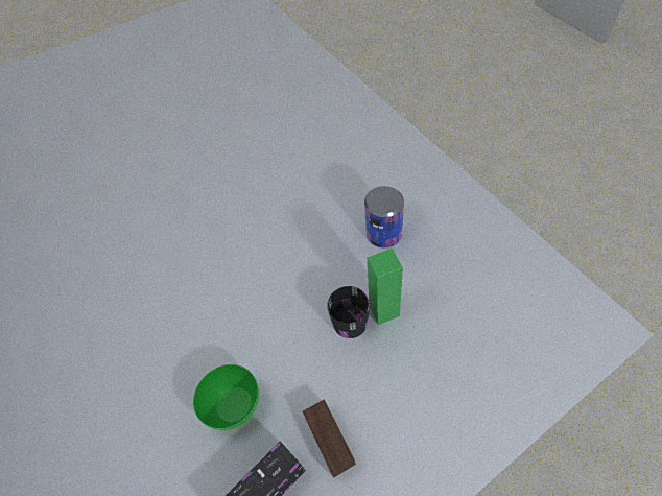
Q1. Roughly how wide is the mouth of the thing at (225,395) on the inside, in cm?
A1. 9.8cm

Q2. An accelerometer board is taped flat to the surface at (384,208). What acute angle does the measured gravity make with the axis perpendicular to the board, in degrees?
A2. 1 degree

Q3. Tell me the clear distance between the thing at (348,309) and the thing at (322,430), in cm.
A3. 11.9cm

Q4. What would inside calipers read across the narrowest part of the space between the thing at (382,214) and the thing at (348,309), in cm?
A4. 13.3cm

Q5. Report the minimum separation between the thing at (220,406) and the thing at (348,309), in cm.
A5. 15.3cm

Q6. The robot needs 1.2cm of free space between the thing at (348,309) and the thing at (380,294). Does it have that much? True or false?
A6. false

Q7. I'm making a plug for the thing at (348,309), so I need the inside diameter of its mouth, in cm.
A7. 6.9cm

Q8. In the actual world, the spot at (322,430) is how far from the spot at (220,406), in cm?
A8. 18.2cm

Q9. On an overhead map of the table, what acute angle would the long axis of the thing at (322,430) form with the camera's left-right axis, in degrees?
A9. 64 degrees

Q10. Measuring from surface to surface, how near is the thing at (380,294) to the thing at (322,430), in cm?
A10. 16.6cm

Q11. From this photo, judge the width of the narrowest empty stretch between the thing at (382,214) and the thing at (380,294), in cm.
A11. 11.1cm

